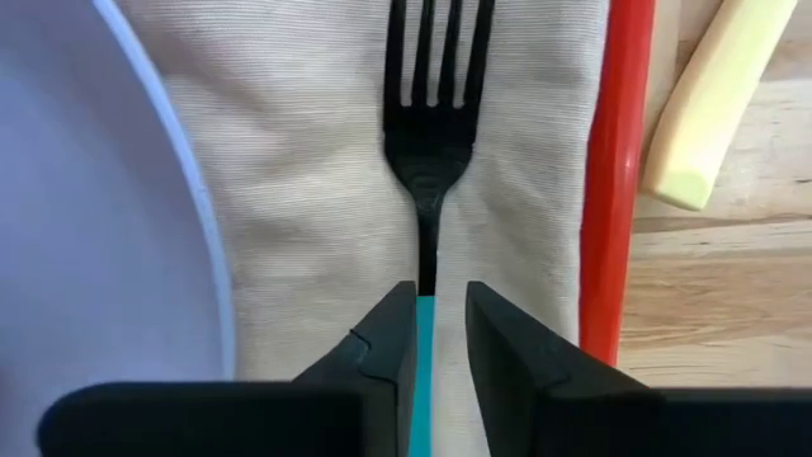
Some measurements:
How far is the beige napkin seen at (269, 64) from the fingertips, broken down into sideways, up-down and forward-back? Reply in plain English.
Head 4.3 centimetres left, 5.9 centimetres up and 0.6 centimetres forward.
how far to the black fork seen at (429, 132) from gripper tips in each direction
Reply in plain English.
Looks like 0.5 centimetres left, 4.3 centimetres up and 1.6 centimetres forward.
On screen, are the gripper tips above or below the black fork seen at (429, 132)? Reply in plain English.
In the 2D image, the gripper tips are below the black fork seen at (429, 132).
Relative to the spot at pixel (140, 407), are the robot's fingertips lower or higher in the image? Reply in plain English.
In the image, the robot's fingertips appear higher than the spot at pixel (140, 407).
